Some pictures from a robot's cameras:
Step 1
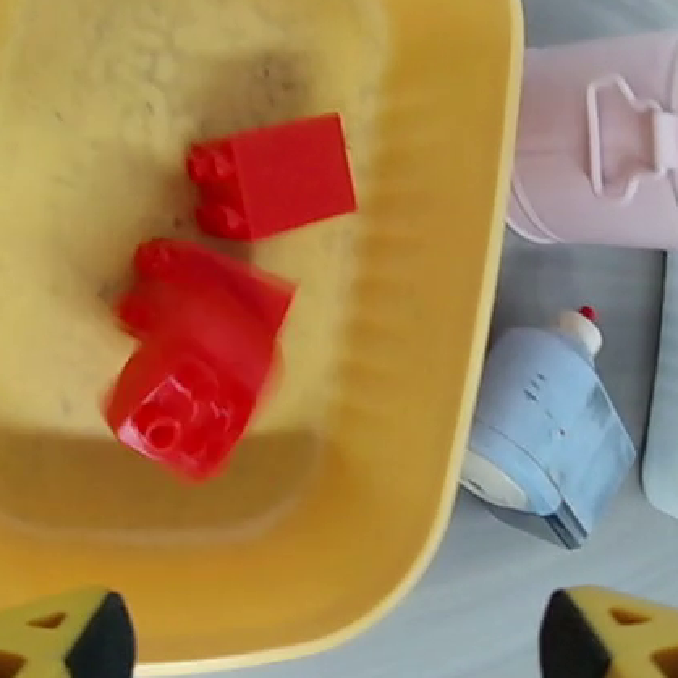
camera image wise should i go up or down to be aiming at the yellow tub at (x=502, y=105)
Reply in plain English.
In image space, the end effector points at the yellow tub at (x=502, y=105) after moving up.
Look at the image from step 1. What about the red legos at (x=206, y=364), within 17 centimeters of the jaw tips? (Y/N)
Y
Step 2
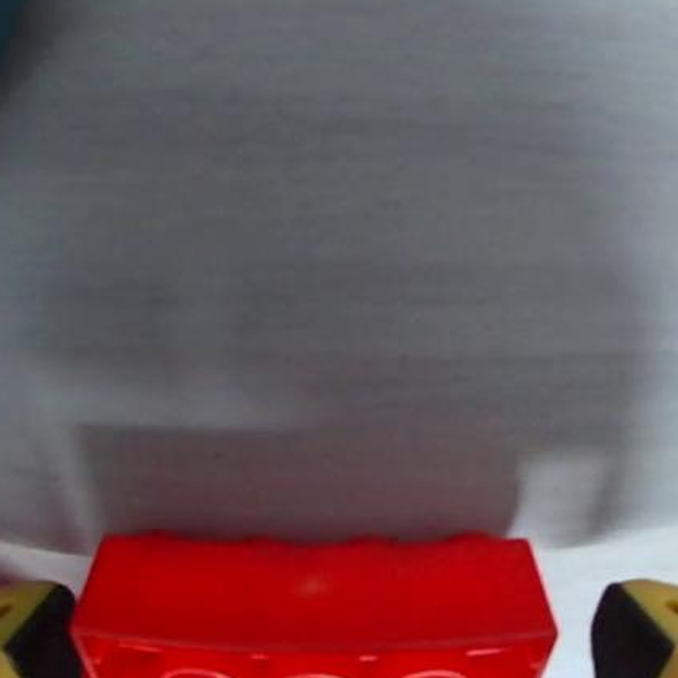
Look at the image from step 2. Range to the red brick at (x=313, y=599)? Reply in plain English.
In camera coordinates, the red brick at (x=313, y=599) has a depth of 8.2 centimeters.
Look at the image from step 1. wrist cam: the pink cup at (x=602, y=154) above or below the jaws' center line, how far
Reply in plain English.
In the eye-in-hand camera, the up/down gap between the gripper's aim and the pink cup at (x=602, y=154) is 3.1 centimeters up.
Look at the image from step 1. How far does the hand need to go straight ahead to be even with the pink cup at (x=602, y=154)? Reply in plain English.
The pink cup at (x=602, y=154) lies ahead of the gripper tips, along the gripper axis, by 16.3 centimeters.
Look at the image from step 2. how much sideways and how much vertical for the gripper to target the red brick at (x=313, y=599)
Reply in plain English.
To center the red brick at (x=313, y=599) on the tool axis, the gripper moves 0.3 centimeters left and 1.3 centimeters up.
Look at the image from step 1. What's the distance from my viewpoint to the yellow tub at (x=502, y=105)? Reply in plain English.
The camera sees the yellow tub at (x=502, y=105) at a depth of 20.2 centimeters.
